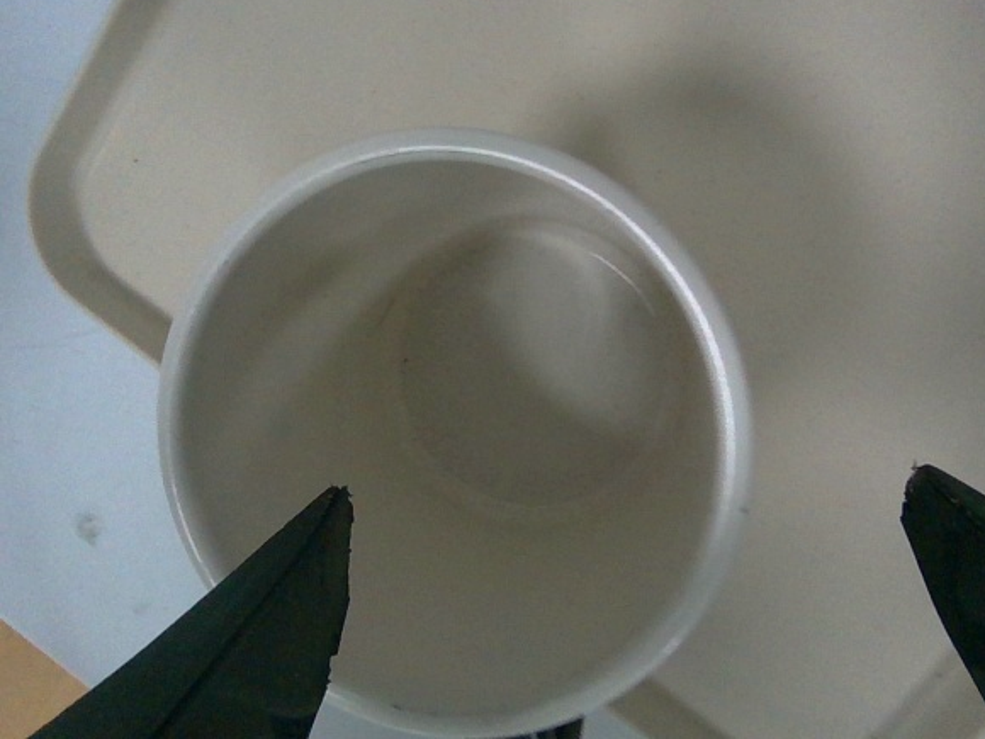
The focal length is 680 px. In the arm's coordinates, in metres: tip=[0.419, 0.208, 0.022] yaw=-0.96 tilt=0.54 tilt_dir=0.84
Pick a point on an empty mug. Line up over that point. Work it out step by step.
Empty mug: at (461, 435)
Going straight down, the gripper lands at: (613, 422)
Gap right in the image ≈ -0.042 m
Gap up in the image ≈ -0.005 m
Image right, in the arm's axes = (cos(yaw), sin(yaw)) = (cos(-0.96), sin(-0.96)) = (0.574, -0.819)
Image up, in the arm's axes = (-sin(yaw), cos(yaw)) = (0.819, 0.574)
Move = gap right × image right + gap up × image up = -0.042 × (0.574, -0.819) + (-0.005) × (0.819, 0.574) = (-0.028, 0.032) m
New position = tip + move = (0.419, 0.208) + (-0.028, 0.032) = (0.391, 0.240) m
Length of the move = √((-0.028)² + 0.032²) = 0.043 m
Already lined up (within 0.02 m)? 0.043 ≥ 0.02, so no
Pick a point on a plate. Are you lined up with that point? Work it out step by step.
Plate: at (849, 179)
Going straight down, the gripper lands at: (613, 422)
Gap right in the image ≈ 0.059 m
Gap up in the image ≈ 0.066 m
Image right, in the arm's axes = (cos(yaw), sin(yaw)) = (cos(-0.96), sin(-0.96)) = (0.574, -0.819)
Image up, in the arm's axes = (-sin(yaw), cos(yaw)) = (0.819, 0.574)
Move = gap right × image right + gap up × image up = 0.059 × (0.574, -0.819) + 0.066 × (0.819, 0.574) = (0.088, -0.010) m
New position = tip + move = (0.419, 0.208) + (0.088, -0.010) = (0.507, 0.198) m
Length of the move = √(0.088² + (-0.010)²) = 0.089 m
Lined up (within 0.02 m)? 0.089 ≥ 0.02, so no
